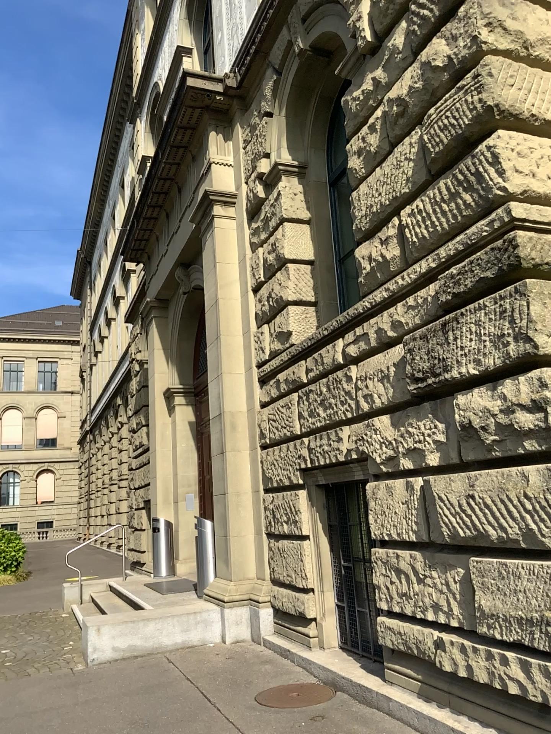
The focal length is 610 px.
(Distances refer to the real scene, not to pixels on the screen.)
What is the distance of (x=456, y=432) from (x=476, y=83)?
7.45ft

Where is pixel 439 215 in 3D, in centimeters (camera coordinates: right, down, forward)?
(115, -101, 428)

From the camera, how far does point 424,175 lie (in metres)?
4.47

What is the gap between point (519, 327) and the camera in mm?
3465

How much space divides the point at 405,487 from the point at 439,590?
2.46 feet

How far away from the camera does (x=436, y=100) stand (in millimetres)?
4281

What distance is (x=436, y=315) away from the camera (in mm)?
4188

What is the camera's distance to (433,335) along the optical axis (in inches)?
164

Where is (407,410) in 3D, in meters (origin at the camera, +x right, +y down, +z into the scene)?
(0.98, 0.37, 4.51)

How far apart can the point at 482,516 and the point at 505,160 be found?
85.3 inches

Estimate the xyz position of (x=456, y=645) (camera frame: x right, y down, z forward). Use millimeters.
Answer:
(1141, 1795, 3846)

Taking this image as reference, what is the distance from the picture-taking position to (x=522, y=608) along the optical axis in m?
3.29

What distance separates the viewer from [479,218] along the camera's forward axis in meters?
3.94

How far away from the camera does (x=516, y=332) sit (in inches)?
137

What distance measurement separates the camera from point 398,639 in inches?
175
